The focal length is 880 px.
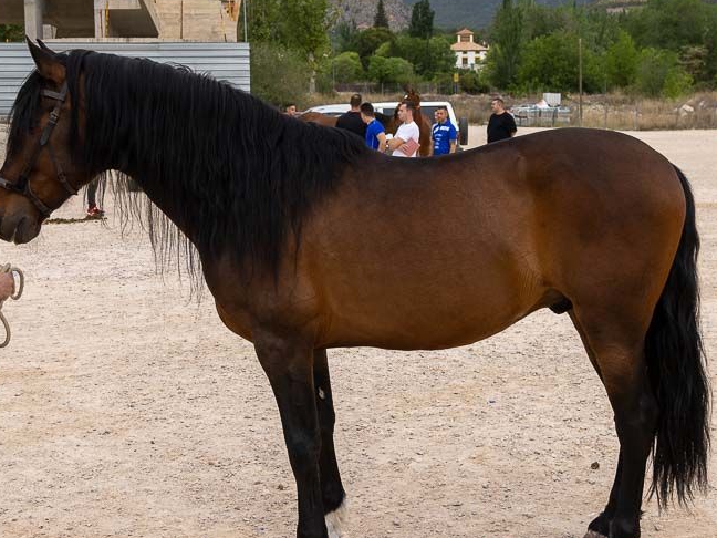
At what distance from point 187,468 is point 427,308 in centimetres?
187

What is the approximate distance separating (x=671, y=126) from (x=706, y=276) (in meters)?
51.6

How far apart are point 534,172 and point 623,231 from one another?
416 mm

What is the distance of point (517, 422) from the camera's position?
17.3ft

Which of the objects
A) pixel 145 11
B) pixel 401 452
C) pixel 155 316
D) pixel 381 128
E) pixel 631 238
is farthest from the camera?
pixel 145 11

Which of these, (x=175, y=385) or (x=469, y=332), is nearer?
(x=469, y=332)

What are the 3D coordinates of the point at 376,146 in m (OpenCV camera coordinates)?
(0.30, -2.02, 14.38)

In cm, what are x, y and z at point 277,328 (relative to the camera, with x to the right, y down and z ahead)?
(-32, 23, 344)

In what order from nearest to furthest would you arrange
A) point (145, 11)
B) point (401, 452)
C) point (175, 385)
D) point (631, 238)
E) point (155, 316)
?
point (631, 238) < point (401, 452) < point (175, 385) < point (155, 316) < point (145, 11)

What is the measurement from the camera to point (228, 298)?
3.49 metres

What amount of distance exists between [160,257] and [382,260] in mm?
1260

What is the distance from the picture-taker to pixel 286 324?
3431mm

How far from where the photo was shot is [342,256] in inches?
135

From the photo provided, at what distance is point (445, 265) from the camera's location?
345cm

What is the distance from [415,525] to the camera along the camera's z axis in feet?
13.2

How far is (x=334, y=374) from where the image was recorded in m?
6.26

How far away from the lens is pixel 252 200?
3.42m

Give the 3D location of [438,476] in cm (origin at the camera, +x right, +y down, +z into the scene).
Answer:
(41, 105, 453)

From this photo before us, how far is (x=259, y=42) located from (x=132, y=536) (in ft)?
170

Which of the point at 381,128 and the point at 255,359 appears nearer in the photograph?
the point at 255,359

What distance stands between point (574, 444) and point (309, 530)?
1954 millimetres

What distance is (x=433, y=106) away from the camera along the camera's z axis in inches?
782

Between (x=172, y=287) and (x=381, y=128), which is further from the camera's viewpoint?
(x=381, y=128)
